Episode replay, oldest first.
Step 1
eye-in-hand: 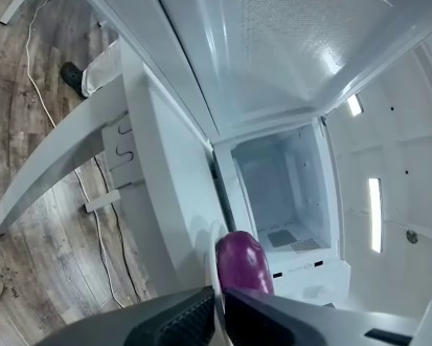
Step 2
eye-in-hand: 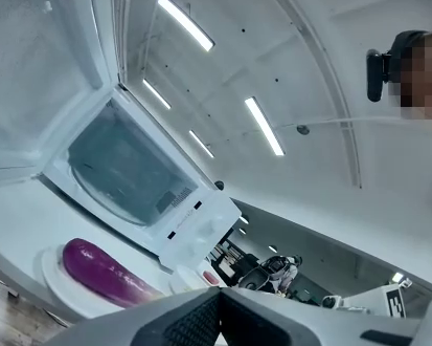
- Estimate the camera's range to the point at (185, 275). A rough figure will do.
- Approximately 287 mm.
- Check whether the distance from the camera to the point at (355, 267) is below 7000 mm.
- Yes
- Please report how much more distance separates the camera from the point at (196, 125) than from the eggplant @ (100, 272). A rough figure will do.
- It's 5442 mm deeper.
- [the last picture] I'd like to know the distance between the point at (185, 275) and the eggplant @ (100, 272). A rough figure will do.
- I get 201 mm.
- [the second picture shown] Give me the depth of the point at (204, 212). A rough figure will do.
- It's roughly 375 mm from the lens.
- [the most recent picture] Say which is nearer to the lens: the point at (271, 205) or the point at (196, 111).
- That's the point at (271, 205).
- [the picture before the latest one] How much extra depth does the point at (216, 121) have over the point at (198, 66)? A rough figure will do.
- By about 105 mm.
